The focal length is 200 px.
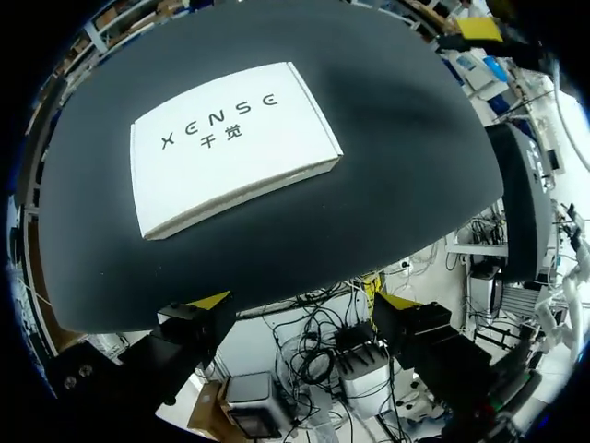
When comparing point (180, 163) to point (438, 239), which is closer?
point (180, 163)

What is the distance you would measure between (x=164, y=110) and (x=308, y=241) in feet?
0.702

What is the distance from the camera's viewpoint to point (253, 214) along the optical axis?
7.47 inches

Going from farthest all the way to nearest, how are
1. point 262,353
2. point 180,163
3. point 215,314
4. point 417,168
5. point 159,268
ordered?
point 262,353 > point 417,168 > point 159,268 > point 180,163 > point 215,314

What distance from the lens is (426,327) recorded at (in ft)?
0.198

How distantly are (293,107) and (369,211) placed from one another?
5.37 inches

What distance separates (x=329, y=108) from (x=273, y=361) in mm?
1020

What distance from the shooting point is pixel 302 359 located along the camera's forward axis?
0.798 metres

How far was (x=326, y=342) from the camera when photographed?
2.749ft

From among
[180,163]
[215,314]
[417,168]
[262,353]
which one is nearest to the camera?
[215,314]

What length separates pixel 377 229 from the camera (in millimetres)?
209

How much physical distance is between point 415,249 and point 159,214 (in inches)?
11.06

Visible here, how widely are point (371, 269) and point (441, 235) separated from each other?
0.417 ft

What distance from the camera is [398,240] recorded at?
0.700 ft

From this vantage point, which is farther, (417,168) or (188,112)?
(417,168)

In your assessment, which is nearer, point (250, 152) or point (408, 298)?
point (250, 152)

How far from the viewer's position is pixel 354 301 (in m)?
0.873

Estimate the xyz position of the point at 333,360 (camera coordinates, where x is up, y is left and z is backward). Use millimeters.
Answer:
(-683, -155, -827)

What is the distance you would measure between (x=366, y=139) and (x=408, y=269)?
105.8 centimetres

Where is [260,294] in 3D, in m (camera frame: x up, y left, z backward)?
(-0.068, 0.043, -0.185)

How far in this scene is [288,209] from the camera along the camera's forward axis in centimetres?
19.5

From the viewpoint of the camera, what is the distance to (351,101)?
0.218 metres

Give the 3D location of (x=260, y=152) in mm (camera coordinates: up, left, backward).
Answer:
(62, 35, -150)
